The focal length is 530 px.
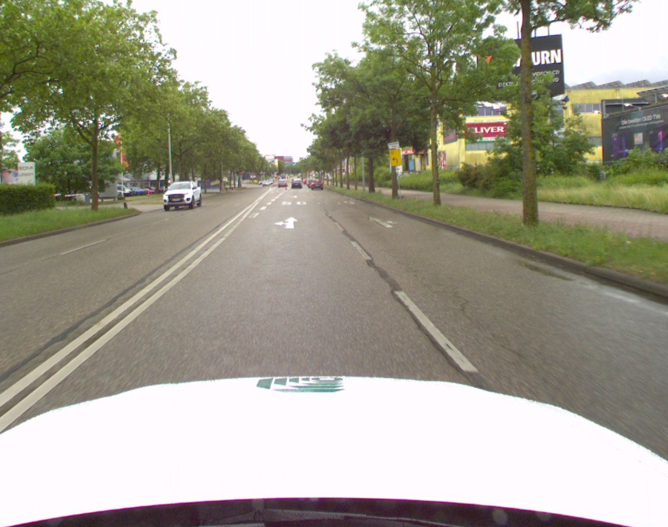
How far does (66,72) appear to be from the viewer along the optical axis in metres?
16.7

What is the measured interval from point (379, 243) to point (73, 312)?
7.87 meters

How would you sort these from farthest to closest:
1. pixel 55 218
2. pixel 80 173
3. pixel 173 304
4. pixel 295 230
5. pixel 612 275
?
pixel 80 173 > pixel 55 218 > pixel 295 230 > pixel 612 275 > pixel 173 304

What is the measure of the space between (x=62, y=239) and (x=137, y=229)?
2600mm

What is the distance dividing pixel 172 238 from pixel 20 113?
16565 mm

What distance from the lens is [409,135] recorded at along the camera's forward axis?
3630cm

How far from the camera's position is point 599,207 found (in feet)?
64.0

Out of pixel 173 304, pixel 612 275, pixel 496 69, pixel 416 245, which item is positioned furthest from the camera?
pixel 496 69

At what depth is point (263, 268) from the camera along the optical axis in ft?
29.9

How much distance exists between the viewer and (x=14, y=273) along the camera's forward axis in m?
9.83

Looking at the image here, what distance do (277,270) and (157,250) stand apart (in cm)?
437

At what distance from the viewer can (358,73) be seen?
2704cm

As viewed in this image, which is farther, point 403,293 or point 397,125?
point 397,125

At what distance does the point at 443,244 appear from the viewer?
41.4ft

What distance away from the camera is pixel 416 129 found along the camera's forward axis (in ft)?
120

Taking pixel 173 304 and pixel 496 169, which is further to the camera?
pixel 496 169

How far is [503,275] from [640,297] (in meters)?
2.01

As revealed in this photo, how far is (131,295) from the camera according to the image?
23.3 ft

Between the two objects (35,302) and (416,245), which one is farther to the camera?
(416,245)

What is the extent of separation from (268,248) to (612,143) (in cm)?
3197

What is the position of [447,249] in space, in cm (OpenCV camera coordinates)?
(239, -34, 1170)

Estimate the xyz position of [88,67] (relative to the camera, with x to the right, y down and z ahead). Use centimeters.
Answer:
(-939, -731, 1847)

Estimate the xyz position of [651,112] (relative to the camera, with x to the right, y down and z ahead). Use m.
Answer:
(18.62, -8.91, 31.78)
